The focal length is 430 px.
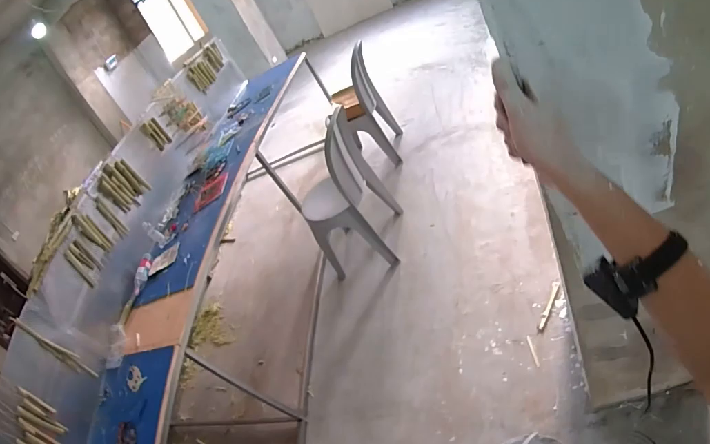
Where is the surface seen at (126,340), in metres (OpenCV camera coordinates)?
(-1.053, 0.485, 1.639)

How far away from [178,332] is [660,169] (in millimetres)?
1560

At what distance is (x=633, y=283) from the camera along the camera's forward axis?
317 mm

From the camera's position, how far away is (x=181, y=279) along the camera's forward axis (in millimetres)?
1728

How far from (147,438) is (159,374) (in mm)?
253

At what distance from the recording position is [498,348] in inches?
66.10

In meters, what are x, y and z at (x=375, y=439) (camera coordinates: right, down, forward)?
(0.046, 0.947, 1.700)

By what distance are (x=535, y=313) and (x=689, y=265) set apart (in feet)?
4.976

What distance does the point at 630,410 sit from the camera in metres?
1.197

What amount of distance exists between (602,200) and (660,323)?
0.128 meters

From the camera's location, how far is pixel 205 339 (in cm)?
276.0

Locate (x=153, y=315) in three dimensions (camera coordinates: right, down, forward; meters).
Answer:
(-0.897, 0.375, 1.665)

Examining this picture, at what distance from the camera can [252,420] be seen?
2139mm

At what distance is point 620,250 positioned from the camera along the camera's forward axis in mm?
326

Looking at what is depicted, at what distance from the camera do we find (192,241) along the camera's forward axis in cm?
190.4

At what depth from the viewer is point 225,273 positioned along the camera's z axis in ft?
10.328
